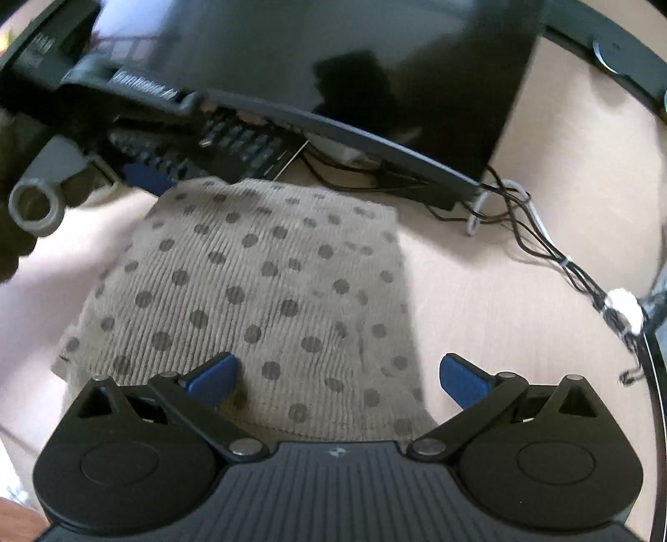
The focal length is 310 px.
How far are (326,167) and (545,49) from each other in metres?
0.347

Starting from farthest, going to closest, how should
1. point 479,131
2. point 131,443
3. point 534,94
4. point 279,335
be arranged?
1. point 534,94
2. point 479,131
3. point 279,335
4. point 131,443

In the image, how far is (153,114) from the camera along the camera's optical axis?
0.439ft

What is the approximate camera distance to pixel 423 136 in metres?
0.217

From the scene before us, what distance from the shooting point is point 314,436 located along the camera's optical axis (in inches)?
4.77

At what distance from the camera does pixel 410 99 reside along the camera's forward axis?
0.207m

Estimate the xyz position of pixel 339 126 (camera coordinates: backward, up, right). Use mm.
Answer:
(-243, 129, -3)

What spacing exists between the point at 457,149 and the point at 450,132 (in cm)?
1.4

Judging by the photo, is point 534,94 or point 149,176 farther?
point 534,94

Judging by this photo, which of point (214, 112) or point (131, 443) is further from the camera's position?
point (214, 112)

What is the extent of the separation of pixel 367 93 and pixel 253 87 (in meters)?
0.123

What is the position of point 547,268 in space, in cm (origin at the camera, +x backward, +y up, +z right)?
(-36.9, 1.4, 28.6)

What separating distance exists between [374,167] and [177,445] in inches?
15.83

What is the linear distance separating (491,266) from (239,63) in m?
0.355

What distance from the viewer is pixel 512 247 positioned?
38.2 cm

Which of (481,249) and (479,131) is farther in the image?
(481,249)

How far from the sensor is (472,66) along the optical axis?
0.567 ft

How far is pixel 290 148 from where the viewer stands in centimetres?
32.6

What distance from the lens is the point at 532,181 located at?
1.160 feet

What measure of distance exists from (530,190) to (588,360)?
23.6cm

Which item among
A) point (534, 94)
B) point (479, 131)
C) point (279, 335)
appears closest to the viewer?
point (279, 335)

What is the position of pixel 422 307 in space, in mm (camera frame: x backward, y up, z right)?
(-259, -25, 67)

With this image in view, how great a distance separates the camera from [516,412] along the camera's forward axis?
0.077 metres
